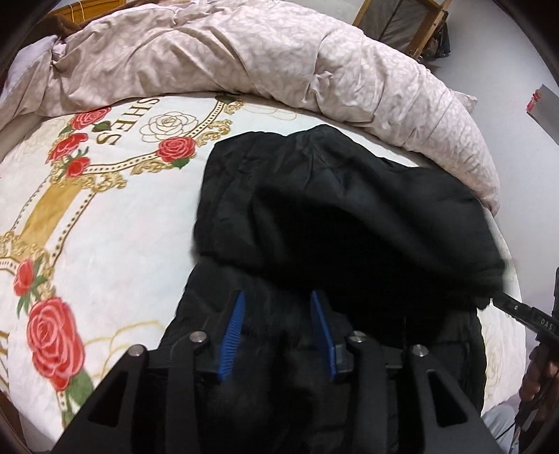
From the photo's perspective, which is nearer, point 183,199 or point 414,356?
point 414,356

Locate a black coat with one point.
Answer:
(335, 217)

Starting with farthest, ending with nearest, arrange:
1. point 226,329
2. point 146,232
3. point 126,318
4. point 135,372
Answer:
point 146,232 > point 126,318 > point 226,329 > point 135,372

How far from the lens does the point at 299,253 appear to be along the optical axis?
158 millimetres

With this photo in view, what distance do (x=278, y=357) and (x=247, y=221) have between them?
114 mm

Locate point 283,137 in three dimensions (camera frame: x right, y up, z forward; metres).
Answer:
(0.009, 0.120, 0.232)

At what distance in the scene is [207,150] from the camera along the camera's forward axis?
295 mm

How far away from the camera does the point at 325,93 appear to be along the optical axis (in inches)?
15.57

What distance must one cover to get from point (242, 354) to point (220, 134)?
324mm

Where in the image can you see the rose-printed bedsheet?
(115, 224)

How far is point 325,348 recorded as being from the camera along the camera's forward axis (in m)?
0.076

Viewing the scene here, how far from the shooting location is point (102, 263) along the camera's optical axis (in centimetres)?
16.9

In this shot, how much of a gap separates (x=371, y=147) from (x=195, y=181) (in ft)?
1.336

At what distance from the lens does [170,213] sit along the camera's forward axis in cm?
22.5

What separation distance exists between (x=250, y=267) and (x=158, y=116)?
34.9 centimetres

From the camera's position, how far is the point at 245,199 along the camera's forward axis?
7.54 inches

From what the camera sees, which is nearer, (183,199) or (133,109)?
(183,199)

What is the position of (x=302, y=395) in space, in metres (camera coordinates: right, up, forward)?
(0.020, -0.117, 0.130)

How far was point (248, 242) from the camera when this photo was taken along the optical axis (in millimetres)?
178
